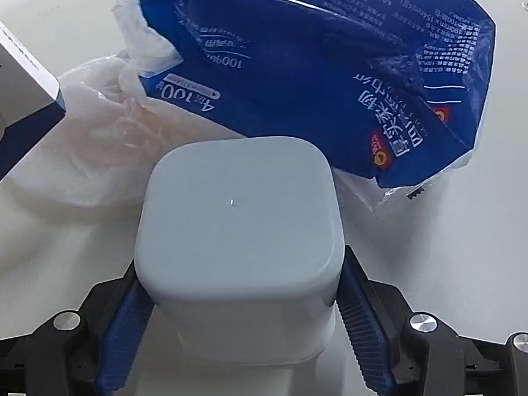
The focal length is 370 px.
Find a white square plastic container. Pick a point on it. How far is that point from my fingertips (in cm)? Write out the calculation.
Where the fingertips would meet: pixel (249, 265), depth: about 12.9 cm
White square plastic container: pixel (240, 247), depth: about 8.8 cm
Forward = object depth - fingertip depth = 8.8 - 12.9 = -4.1 cm
Right of the fingertips: about -0.3 cm
Down from the fingertips: about -1.6 cm
Straight-line distance = sqrt(forward^2 + right^2 + down^2) = sqrt((-4.1)^2 + (-0.3)^2 + (-1.6)^2) = 4.4 cm
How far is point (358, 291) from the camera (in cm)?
9.0
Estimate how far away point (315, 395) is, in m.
0.12
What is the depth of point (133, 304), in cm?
9.0
